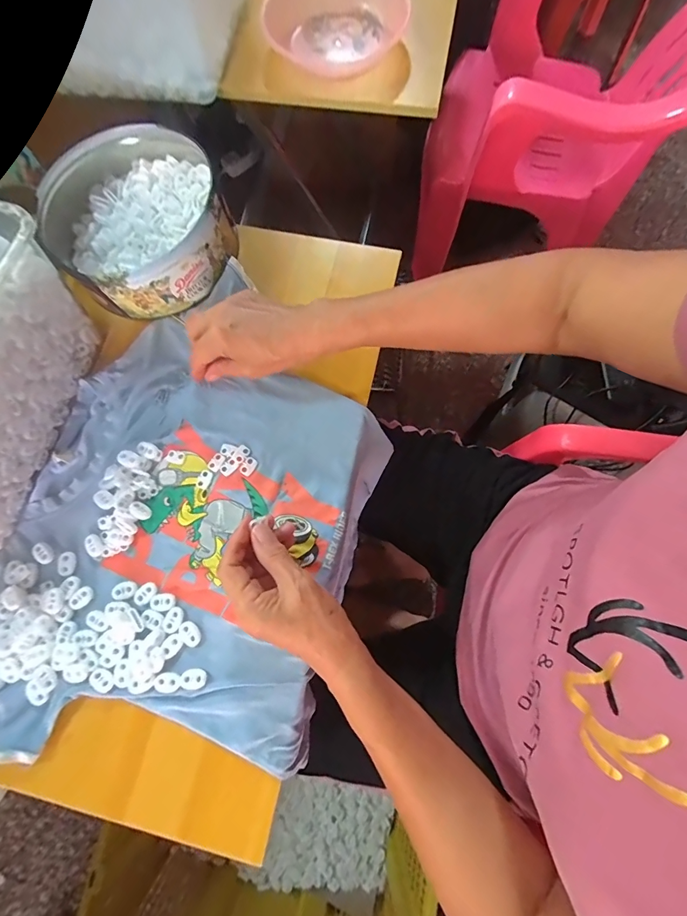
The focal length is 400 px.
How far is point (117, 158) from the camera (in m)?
0.410
